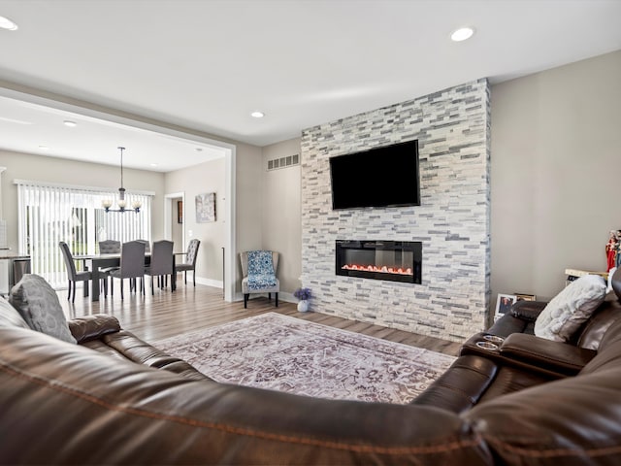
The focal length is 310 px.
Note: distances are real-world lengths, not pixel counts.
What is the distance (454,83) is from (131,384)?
3.87 m

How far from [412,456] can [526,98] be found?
3.91 meters

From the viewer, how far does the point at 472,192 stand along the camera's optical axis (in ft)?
10.9

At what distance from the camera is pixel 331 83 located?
3363 millimetres

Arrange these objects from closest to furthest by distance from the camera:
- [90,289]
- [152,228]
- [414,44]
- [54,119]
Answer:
[414,44] → [54,119] → [90,289] → [152,228]

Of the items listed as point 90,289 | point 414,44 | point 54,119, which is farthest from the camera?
point 90,289

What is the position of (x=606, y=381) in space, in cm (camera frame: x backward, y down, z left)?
(-46, 22, -44)

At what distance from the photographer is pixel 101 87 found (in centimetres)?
340

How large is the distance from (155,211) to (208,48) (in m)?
6.53

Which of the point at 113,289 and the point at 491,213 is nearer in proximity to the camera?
the point at 491,213

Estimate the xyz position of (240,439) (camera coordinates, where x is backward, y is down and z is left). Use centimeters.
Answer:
(-36, 24, 8)

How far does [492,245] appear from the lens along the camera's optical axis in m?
3.38

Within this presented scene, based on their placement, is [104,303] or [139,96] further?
[104,303]

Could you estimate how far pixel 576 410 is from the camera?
14.7 inches

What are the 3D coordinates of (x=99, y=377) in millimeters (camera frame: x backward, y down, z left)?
(-475, 218, 319)

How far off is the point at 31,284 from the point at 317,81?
9.63ft

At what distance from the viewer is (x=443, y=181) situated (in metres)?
3.52

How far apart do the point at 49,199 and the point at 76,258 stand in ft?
7.26

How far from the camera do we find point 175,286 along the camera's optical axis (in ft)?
20.7

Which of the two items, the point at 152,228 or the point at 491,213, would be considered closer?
the point at 491,213

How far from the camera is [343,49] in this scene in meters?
2.70

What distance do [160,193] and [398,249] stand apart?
6.86m

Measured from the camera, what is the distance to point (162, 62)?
2.90 metres
